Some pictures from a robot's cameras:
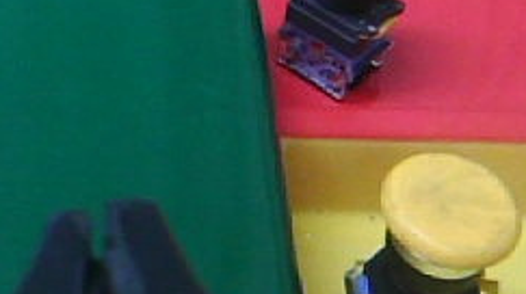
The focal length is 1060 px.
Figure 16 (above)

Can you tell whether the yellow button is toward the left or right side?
right
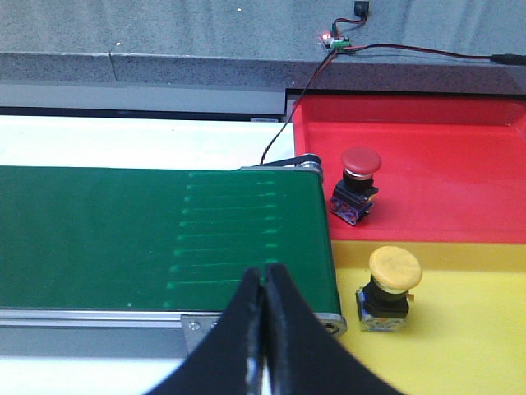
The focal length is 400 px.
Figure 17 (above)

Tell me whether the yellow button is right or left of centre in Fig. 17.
right
